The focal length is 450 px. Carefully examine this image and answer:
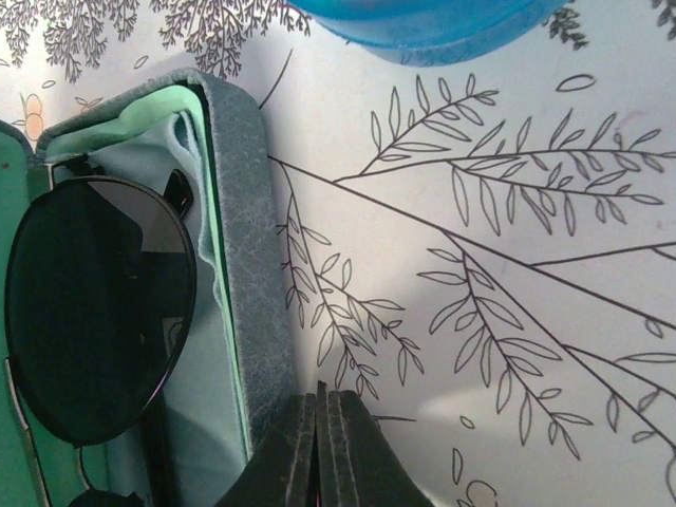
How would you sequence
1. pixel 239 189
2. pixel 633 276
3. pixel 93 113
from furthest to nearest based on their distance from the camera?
1. pixel 93 113
2. pixel 239 189
3. pixel 633 276

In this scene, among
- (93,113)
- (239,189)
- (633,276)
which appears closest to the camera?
(633,276)

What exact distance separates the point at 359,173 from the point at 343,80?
18 mm

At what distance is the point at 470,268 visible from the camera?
8.0cm

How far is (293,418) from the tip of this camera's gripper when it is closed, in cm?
1.9

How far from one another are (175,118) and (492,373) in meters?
0.083

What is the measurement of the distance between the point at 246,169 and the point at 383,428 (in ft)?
0.196

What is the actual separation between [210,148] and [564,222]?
0.064 metres

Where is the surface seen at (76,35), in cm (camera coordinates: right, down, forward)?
(-7.7, -6.4, 12.9)

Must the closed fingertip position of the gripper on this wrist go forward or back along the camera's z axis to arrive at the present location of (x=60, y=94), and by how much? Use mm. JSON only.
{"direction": "forward", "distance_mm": 41}

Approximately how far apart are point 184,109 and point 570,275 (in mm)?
80

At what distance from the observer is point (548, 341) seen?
0.248 ft

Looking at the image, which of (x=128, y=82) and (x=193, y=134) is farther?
(x=128, y=82)

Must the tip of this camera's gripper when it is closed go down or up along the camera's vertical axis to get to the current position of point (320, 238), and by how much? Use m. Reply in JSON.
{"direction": "up", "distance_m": 0.038}

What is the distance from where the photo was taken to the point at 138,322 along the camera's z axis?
0.101m

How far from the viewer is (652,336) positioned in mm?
69

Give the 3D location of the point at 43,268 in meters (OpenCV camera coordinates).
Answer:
(-0.071, 0.004, 0.105)

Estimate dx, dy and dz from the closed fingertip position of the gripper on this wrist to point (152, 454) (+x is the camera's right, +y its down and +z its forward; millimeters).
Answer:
(-47, 19, 23)

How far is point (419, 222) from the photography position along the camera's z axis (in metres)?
0.084

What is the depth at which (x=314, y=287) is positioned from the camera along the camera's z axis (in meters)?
0.097

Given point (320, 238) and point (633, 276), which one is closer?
point (633, 276)

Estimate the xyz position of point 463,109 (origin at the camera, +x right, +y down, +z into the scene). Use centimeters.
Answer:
(2.1, -2.5, 7.8)

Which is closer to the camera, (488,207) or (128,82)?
(488,207)

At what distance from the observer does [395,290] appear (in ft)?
0.288

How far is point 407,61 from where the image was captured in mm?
82

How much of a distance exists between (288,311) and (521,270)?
0.049 m

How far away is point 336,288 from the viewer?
0.094 metres
